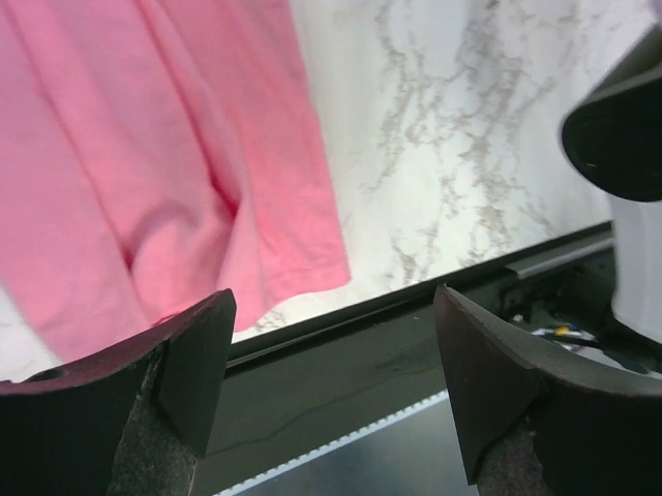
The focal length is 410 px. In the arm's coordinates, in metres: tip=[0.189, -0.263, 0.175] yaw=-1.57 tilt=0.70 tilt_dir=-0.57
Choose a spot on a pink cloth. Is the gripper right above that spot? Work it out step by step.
Pink cloth: at (163, 178)
Going straight down, the gripper lands at: (246, 219)
Gap right in the picture ≈ -0.048 m
Gap up in the picture ≈ 0.028 m
Picture right, in the arm's axes = (cos(yaw), sin(yaw)) = (cos(-1.57), sin(-1.57)) = (0.001, -1.000)
Picture up, in the arm's axes = (-sin(yaw), cos(yaw)) = (1.000, 0.001)
Move = gap right * picture right + gap up * picture up = -0.048 * (0.001, -1.000) + 0.028 * (1.000, 0.001) = (0.028, 0.048) m
Goal = tip + move = (0.189, -0.263) + (0.028, 0.048) = (0.217, -0.215) m
Distance to move = sqrt(0.028^2 + 0.048^2) = 0.056 m
Lined up (within 0.02 m)? 0.056 >= 0.02, so no
